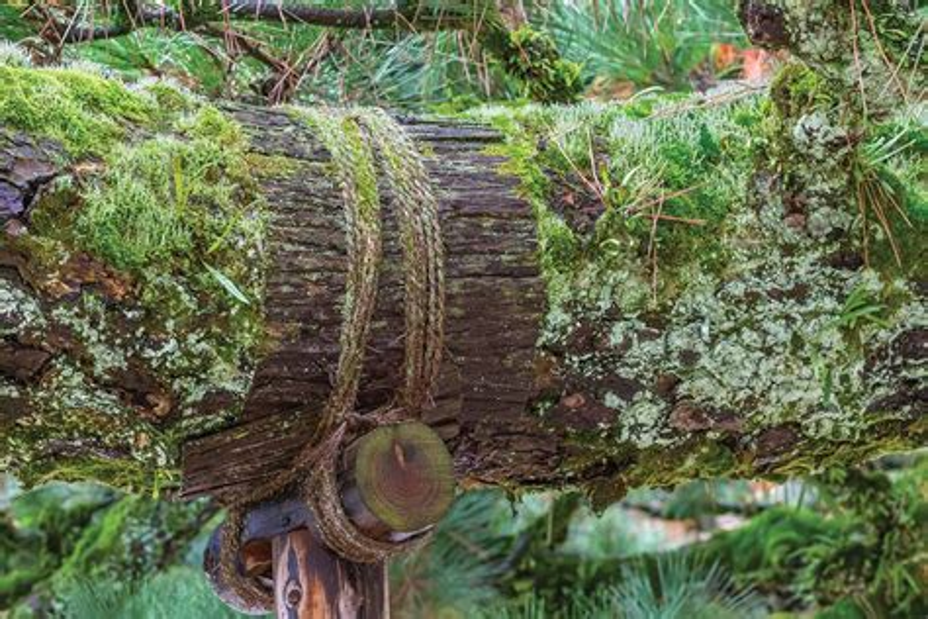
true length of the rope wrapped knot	27 cm
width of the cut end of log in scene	6 cm
